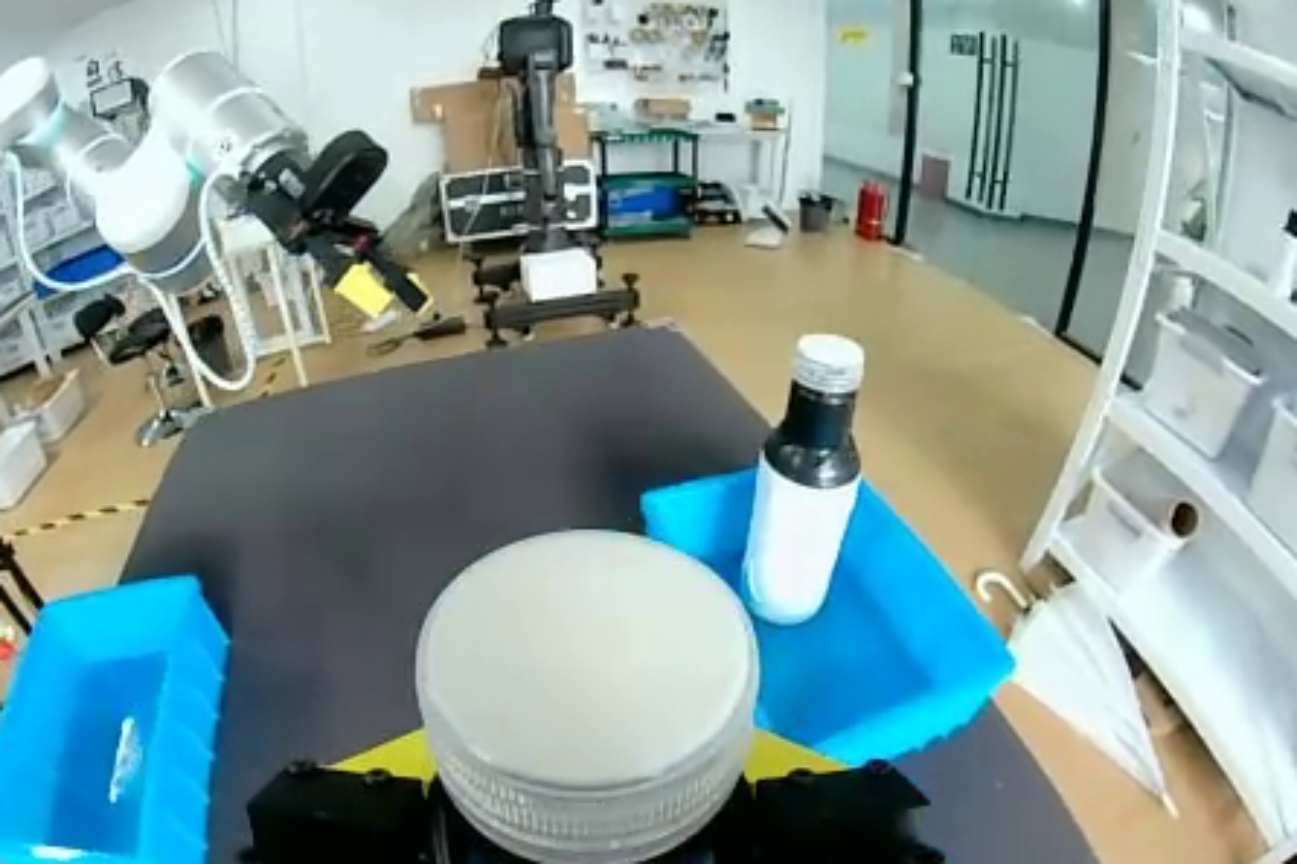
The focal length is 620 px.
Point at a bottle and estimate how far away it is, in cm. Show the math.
Location: (809, 455)
Edges: (756, 473), (857, 486)
Apparent size = sqrt((857 - 756)**2 + (486 - 473)**2) = 102 px
True size ~ 6.2 cm
Distance = focal length * true size / apparent size = 620 * 6.2 / 102 = 37.7 cm
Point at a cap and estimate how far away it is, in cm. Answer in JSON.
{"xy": [830, 362], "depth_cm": 31.2}
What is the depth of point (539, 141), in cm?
218.0
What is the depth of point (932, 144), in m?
3.202
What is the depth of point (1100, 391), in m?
1.086
